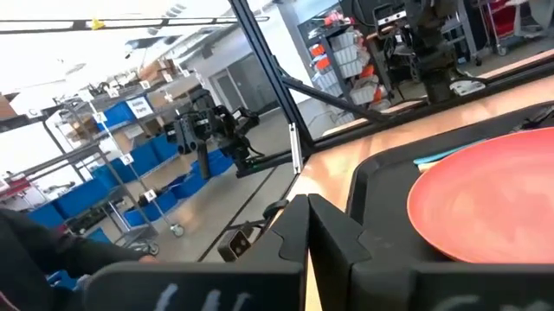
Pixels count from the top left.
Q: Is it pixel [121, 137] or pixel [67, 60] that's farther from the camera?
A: pixel [67, 60]
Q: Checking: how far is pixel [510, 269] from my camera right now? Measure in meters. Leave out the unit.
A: 0.03
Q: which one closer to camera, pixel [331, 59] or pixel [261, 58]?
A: pixel [261, 58]
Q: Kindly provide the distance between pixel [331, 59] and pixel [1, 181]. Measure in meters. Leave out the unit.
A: 3.33
